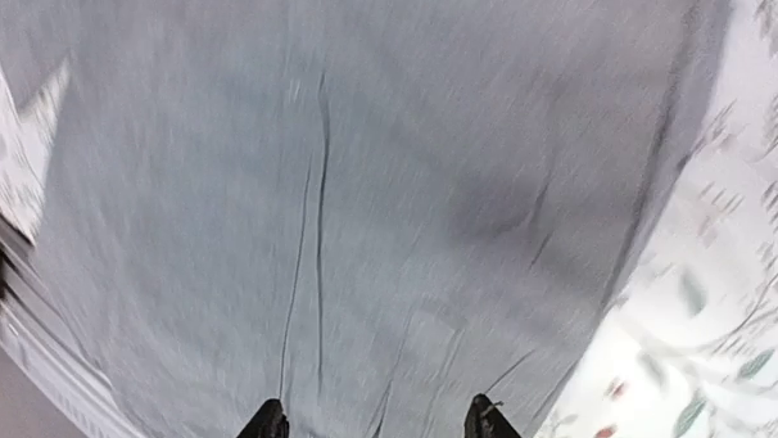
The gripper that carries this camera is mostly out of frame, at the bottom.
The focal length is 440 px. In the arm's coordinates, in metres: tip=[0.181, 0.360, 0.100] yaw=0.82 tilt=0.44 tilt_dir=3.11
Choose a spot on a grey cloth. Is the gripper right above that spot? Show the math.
Grey cloth: at (376, 127)
Where the gripper would land: (436, 293)
Error right in the picture ≈ -0.025 m
Error up in the picture ≈ 0.070 m
Picture right, in the arm's axes = (cos(yaw), sin(yaw)) = (cos(0.82), sin(0.82)) = (0.682, 0.731)
Picture up, in the arm's axes = (-sin(yaw), cos(yaw)) = (-0.731, 0.682)
Move = error right × picture right + error up × picture up = -0.025 × (0.682, 0.731) + 0.070 × (-0.731, 0.682) = (-0.068, 0.029) m
New position = tip + move = (0.181, 0.360) + (-0.068, 0.029) = (0.113, 0.389) m
Length of the move = √((-0.068)² + 0.029²) = 0.074 m
Lined up (within 0.02 m)? 0.074 ≥ 0.02, so no
